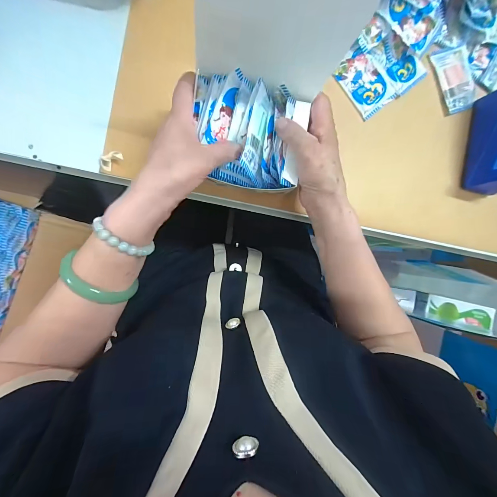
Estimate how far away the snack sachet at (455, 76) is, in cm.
40.8
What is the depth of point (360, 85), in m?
0.375
